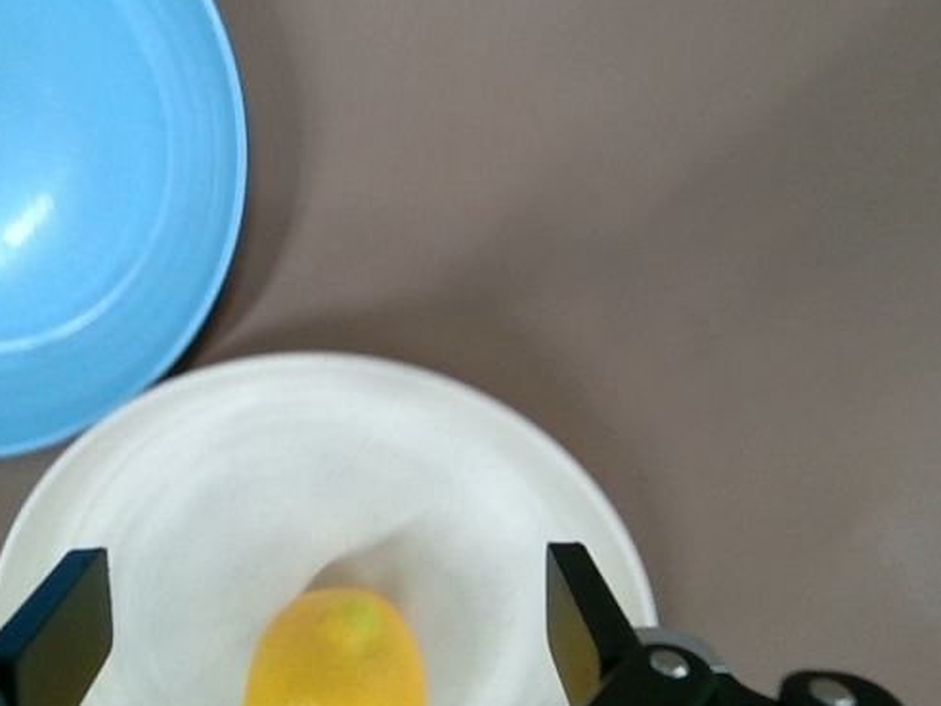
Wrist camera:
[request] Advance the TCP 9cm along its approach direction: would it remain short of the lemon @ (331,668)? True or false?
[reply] false
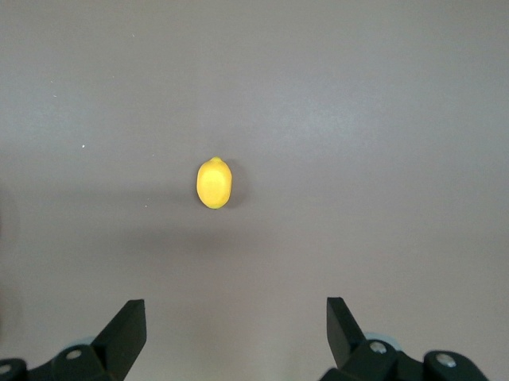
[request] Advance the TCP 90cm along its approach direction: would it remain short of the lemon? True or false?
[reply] false
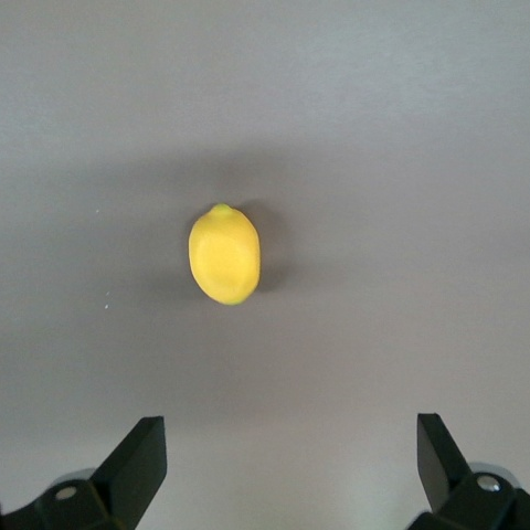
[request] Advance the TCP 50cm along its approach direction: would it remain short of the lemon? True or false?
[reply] false
